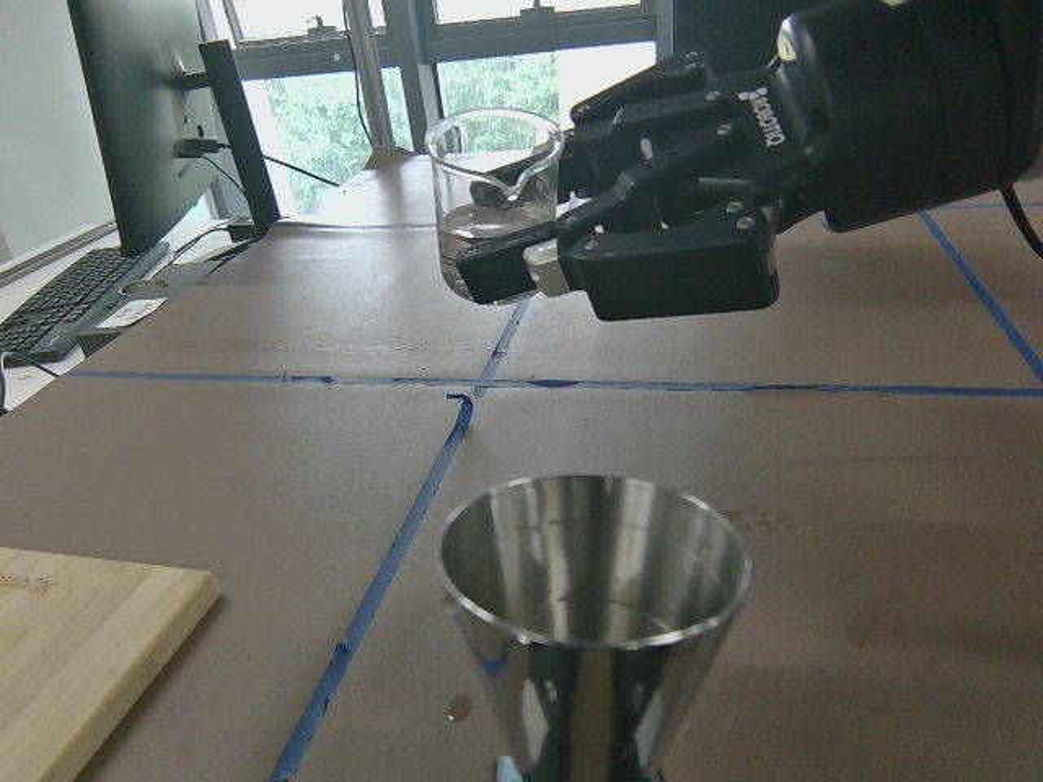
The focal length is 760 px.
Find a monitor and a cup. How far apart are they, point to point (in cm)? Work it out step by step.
Monitor: pixel (147, 69), depth ≈ 90.3 cm
Cup: pixel (506, 202), depth ≈ 23.7 cm
Gap across the image ≈ 55.2 cm
Depth gap = 90.3 − 23.7 = 66.6 cm
Straight-line distance = √(gap across the image² + depth gap²) = √(55.2² + 66.6²) = 86.5 cm
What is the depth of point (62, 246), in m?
1.399
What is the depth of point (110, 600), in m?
0.395
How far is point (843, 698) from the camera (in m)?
0.323
